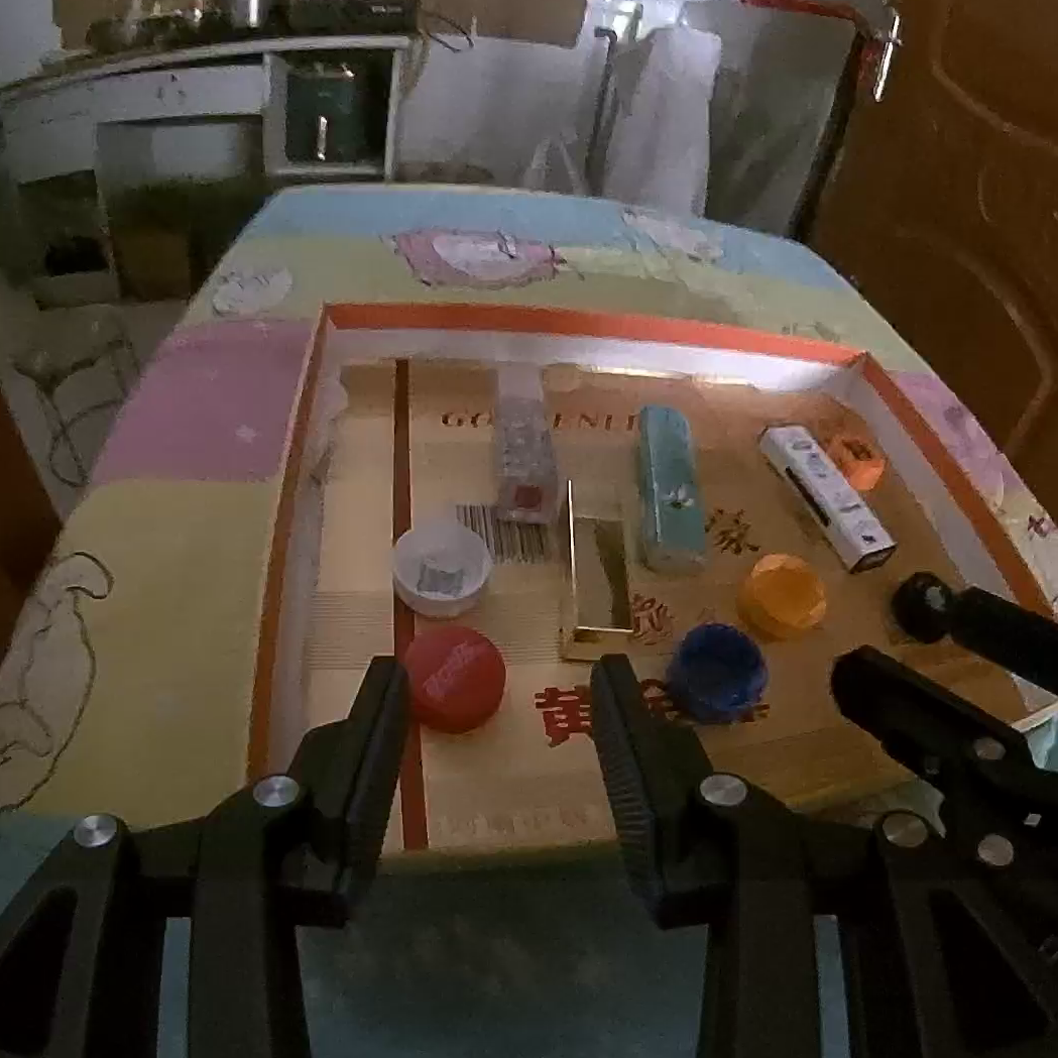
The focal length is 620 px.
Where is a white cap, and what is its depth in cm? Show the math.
Pixel: (442, 567)
Edges: (396, 543), (481, 592)
Size in the image = sqrt((481 - 396)^2 + (592 - 543)^2) = 98 px
Physical size: about 3.1 cm
Depth = focal length * physical size / size in the image = 620 * 3.1 / 98 = 19.6 cm
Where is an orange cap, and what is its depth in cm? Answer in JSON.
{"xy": [785, 597], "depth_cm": 20.1}
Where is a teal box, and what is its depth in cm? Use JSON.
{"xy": [671, 486], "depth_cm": 22.8}
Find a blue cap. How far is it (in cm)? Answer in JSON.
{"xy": [716, 673], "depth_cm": 17.7}
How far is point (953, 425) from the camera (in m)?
0.347
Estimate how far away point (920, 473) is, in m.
0.270
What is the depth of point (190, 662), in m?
0.168
